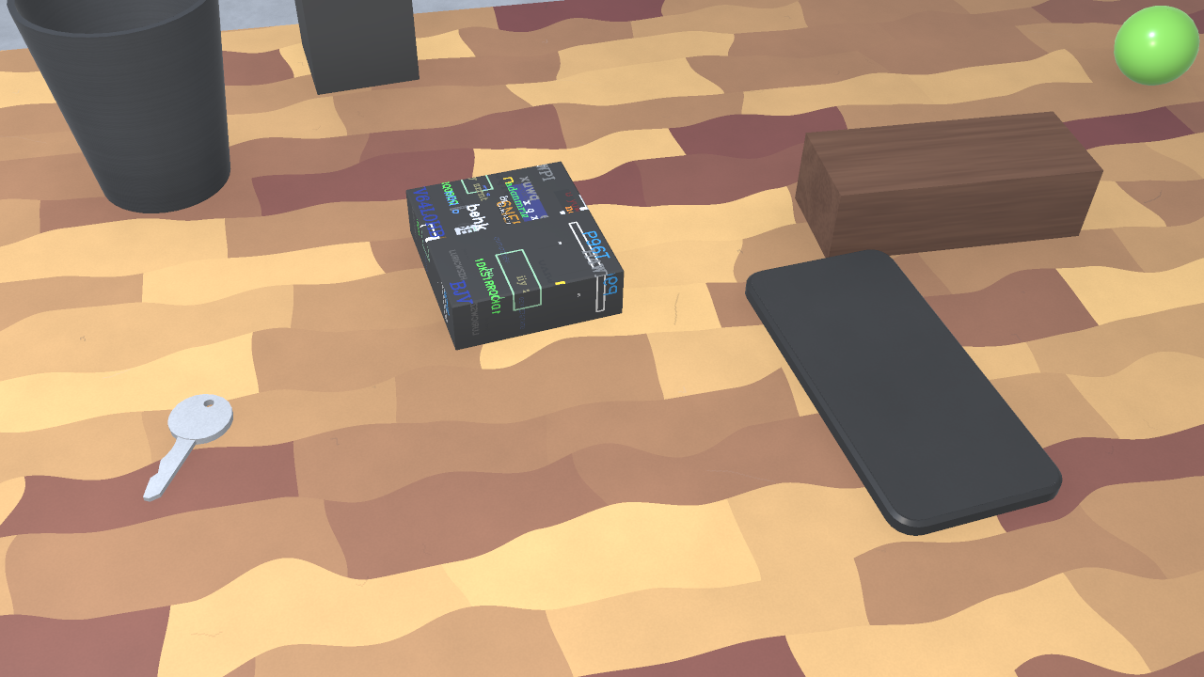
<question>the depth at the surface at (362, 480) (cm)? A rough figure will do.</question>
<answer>43</answer>
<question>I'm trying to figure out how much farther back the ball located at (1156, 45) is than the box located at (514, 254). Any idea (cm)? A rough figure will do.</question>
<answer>13</answer>
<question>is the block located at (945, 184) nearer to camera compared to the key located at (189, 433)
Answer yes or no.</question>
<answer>no</answer>
